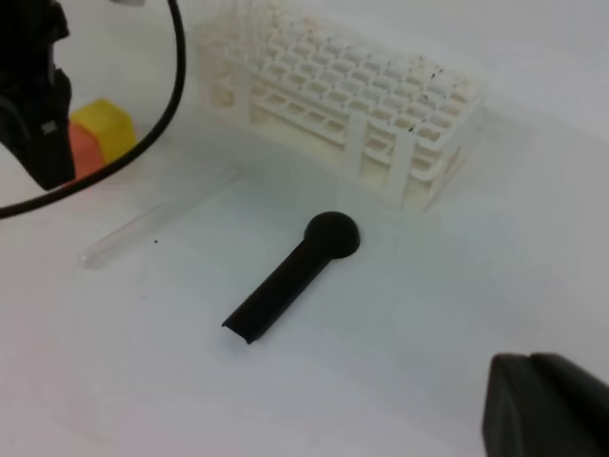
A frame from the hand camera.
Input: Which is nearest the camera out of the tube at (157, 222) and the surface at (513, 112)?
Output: tube at (157, 222)
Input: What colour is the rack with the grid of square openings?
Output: The rack is white.
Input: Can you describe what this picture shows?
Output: A white surface holds a white rack with a grid of openings, a clear tube, a black object with a rounded end, and a yellow and orange-red item, with dark gripper parts and a black cable at the edges.
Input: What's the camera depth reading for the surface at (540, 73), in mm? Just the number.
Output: 551
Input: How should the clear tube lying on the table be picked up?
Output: Grip it gently around the middle with light pressure so that it doesn't crack or roll away.
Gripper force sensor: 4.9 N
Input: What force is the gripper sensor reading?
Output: 4.9 N
